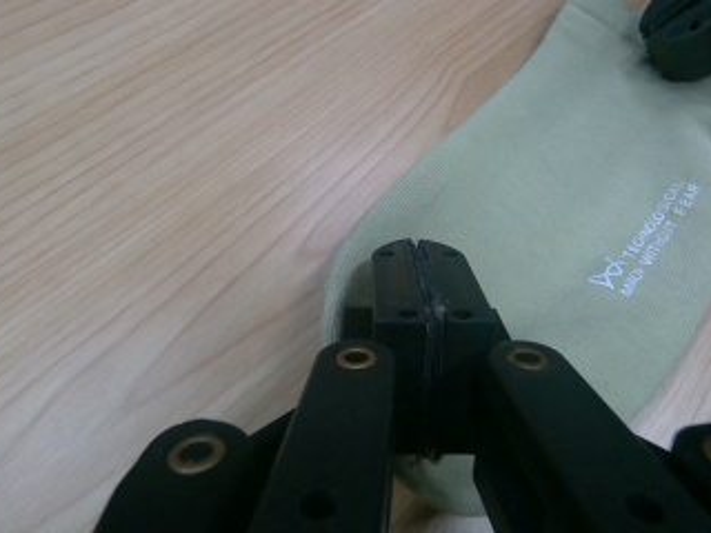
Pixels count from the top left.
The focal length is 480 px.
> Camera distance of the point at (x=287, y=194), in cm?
12.8 centimeters from the camera.
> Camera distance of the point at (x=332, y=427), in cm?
5.8 centimeters from the camera.
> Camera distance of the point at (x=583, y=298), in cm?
10.1 centimeters from the camera.
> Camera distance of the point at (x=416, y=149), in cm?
13.7 centimeters from the camera.
